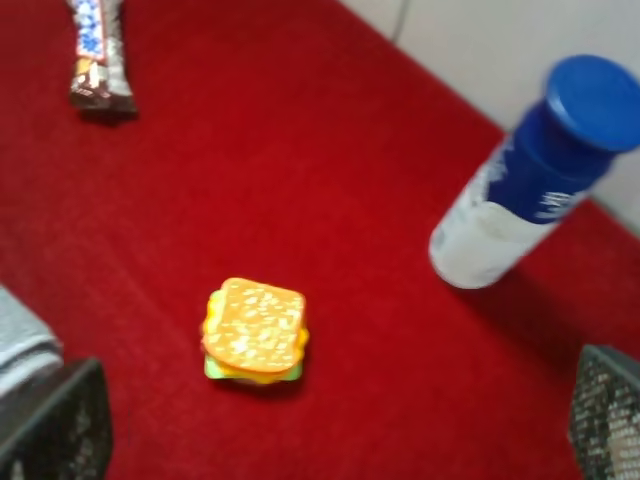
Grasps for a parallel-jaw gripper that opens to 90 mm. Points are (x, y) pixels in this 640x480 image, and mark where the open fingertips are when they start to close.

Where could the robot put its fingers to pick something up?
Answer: [[186, 327], [322, 348]]

